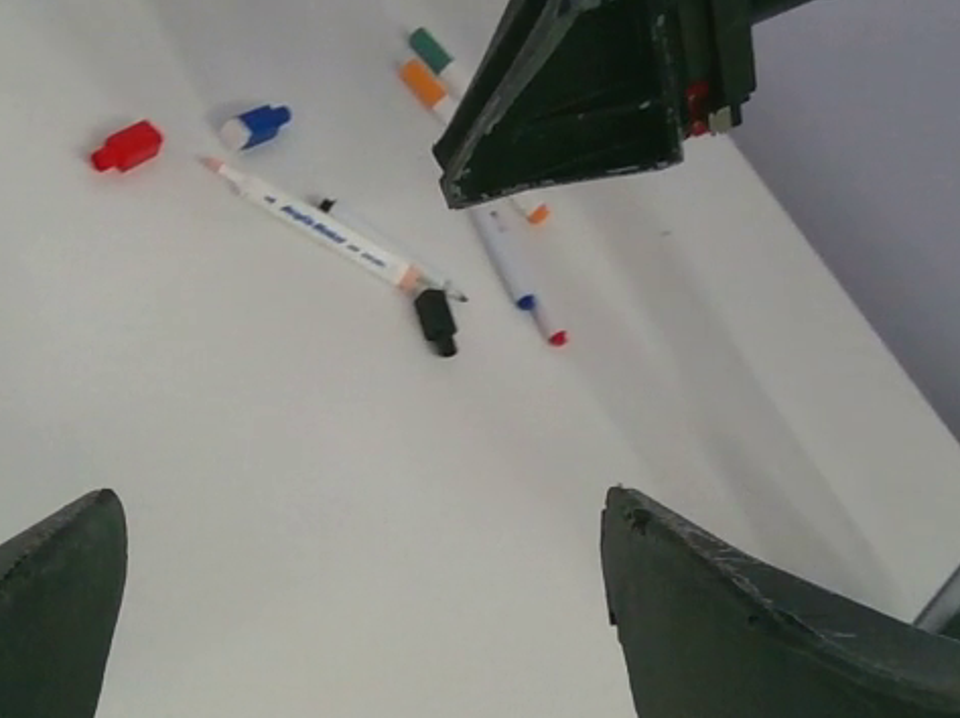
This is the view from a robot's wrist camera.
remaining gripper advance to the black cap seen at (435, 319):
21.5 centimetres
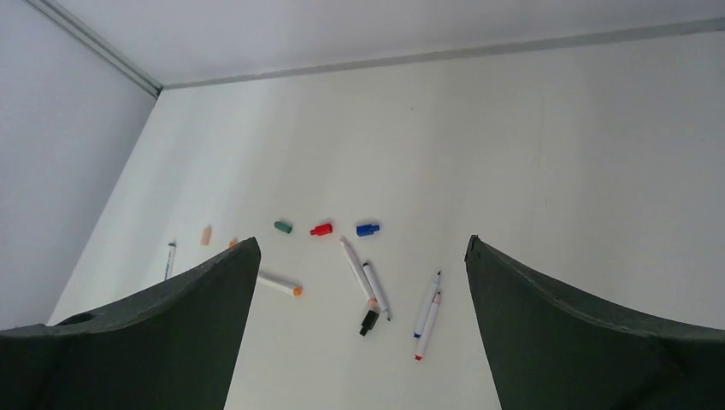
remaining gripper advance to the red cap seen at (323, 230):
24.2 centimetres
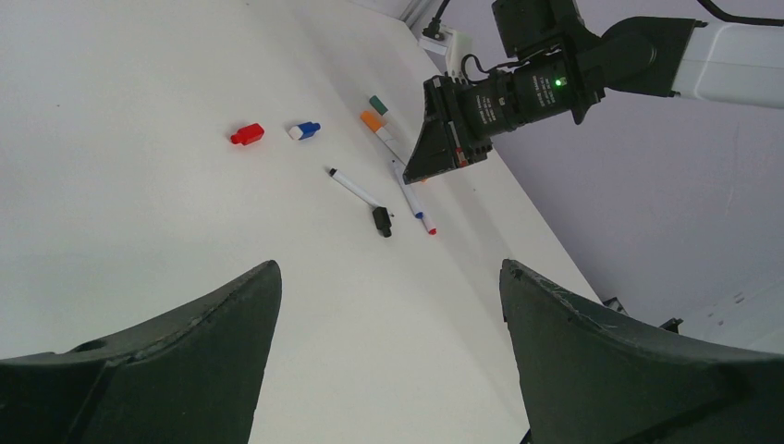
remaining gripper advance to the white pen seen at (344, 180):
22.5 centimetres
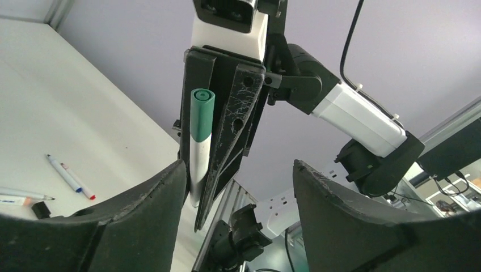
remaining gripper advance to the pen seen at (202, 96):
1.7 centimetres
